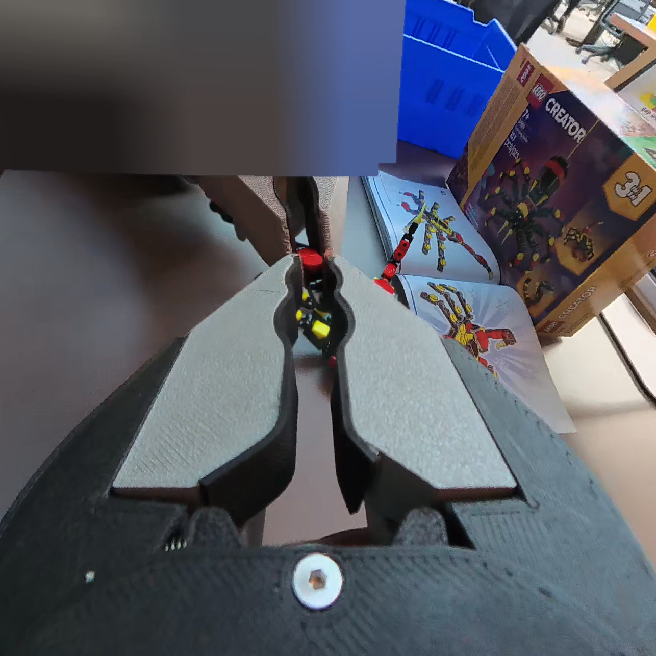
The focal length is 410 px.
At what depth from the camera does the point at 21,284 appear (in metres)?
0.223

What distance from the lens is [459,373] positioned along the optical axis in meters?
0.088

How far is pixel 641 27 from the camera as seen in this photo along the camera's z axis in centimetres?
181.6

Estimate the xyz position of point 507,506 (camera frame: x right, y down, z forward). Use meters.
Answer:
(0.027, 0.027, 0.066)

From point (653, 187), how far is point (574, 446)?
6.52 inches

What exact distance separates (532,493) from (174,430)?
6.0cm

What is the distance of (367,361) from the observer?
0.296 feet

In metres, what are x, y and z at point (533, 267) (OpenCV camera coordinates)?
(0.158, -0.048, 0.321)

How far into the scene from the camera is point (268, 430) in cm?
7.4

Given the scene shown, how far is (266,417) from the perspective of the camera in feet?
0.252

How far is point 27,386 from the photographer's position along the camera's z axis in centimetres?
19.6

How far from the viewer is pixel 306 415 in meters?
0.234

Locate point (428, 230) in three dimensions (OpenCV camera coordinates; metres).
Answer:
(0.086, -0.086, 0.355)

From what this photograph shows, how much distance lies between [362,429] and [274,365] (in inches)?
0.96

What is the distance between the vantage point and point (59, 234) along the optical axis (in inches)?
9.81
